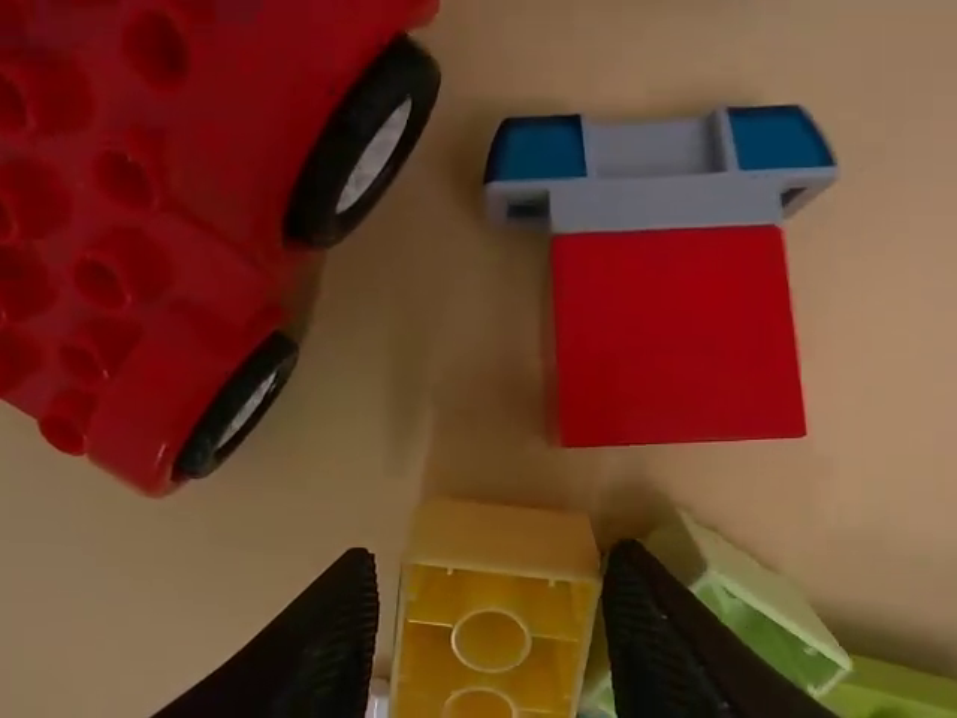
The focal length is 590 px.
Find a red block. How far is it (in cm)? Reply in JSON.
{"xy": [681, 337], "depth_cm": 7.9}
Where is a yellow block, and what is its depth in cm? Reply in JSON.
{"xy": [494, 642], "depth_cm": 9.8}
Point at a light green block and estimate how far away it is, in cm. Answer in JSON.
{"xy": [755, 606], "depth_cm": 9.1}
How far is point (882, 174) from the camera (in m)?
0.10
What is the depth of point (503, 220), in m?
0.09
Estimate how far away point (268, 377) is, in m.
0.10
